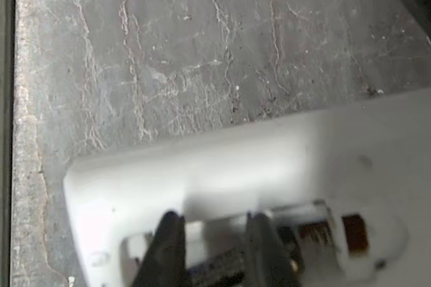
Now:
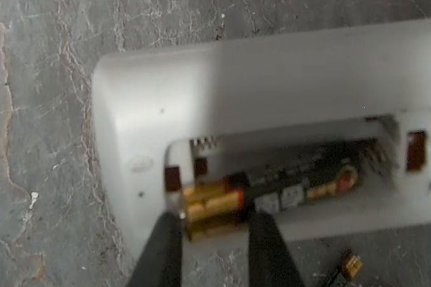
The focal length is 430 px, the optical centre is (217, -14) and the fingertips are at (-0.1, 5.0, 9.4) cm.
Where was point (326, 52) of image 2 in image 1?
[252, 145]
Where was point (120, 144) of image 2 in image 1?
[81, 242]
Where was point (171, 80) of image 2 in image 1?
[122, 180]
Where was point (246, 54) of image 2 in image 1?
[183, 152]
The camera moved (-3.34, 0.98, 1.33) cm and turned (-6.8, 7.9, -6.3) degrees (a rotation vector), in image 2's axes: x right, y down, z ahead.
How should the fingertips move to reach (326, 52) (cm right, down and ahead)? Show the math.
Same point in image 1: (252, 145)
Lens distortion: small
Corrected for the turn = (252, 145) rotated by (6.8, -7.9, 6.3) degrees = (178, 89)
Disparity in x = 178 - 326 = -148 px
Pixels from centre = 178 - 217 = -39 px
Depth = (focal length · move right - pixels from centre · move ahead) / disparity = (430 · (-3.34) - (-39) · 1.33) / (-148) = (-1436.2 - (-51.87)) / (-148) = -1384.33 / (-148) = 9.4 cm
Right of the camera = (x - centre x) · depth / focal length = (326 - 217) · 9.4 / 430 = 2.4 cm
Down from the camera = (y - centre y) · depth / focal length = (52 - (-14)) · 9.4 / 430 = 1.4 cm
Offset = (right, down, depth) - fingertips = (2.4, 1.4, 9.4) - (-0.1, 5.0, 9.4) = (2.5, -3.6, 0.0) cm
Between the fingers? no
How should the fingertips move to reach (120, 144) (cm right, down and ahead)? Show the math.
Same point in image 1: (81, 242)
Lens distortion: small
Corrected for the turn = (81, 242) rotated by (6.8, -7.9, 6.3) degrees = (-2, 170)
Disparity in x = -2 - 120 = -122 px
Pixels from centre = -2 - 217 = -219 px
Depth = (focal length · move right - pixels from centre · move ahead) / disparity = (430 · (-3.34) - (-219) · 1.33) / (-122) = (-1436.2 - (-291.27)) / (-122) = -1144.93 / (-122) = 9.4 cm
Right of the camera ≈ -2.1 cm
Down from the camera ≈ 3.2 cm
Offset = (right, down, depth) - fingertips = (-2.1, 3.2, 9.4) - (-0.1, 5.0, 9.4) = (-2.0, -1.8, 0.0) cm
Between the fingers? maybe
